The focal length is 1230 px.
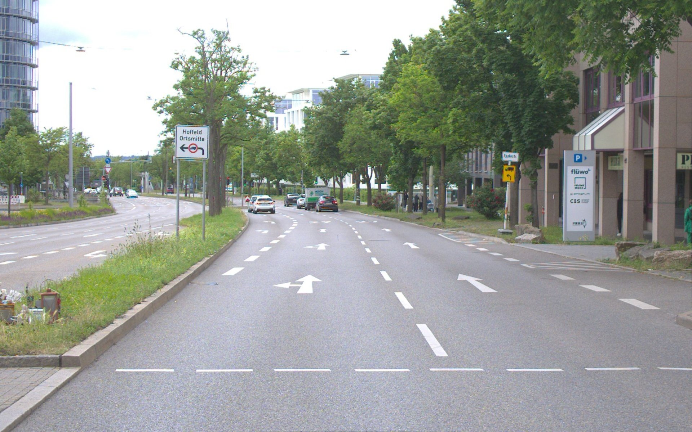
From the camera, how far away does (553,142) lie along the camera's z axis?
152 ft

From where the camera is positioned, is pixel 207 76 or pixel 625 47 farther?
pixel 207 76

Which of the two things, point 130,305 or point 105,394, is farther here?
point 130,305

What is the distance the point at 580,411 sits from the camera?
901cm

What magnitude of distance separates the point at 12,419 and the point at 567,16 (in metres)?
19.6

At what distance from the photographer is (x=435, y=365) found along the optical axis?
11.4 m

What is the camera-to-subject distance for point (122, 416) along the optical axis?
8.51 m

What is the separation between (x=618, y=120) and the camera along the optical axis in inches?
1697

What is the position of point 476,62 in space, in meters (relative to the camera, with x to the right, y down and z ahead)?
(5.15, -5.72, 47.80)

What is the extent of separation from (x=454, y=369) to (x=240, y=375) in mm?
1944

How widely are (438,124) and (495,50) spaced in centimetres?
1470

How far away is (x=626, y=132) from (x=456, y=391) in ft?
111

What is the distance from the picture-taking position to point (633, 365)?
11.6 metres

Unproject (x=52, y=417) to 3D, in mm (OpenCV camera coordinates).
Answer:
(-1999, 1403, 8475)

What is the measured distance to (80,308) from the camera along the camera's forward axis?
14754 millimetres

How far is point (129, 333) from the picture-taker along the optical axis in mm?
13206

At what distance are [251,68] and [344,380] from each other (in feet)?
228

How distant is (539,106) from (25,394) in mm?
38054

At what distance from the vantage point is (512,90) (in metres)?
46.8

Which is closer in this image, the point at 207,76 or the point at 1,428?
the point at 1,428

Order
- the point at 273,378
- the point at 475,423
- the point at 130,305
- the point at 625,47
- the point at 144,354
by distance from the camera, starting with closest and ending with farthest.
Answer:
the point at 475,423 < the point at 273,378 < the point at 144,354 < the point at 130,305 < the point at 625,47

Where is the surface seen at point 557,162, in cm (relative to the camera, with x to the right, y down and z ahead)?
(981, -222, 5659)

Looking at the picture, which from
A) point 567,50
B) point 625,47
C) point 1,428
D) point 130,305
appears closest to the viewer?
point 1,428
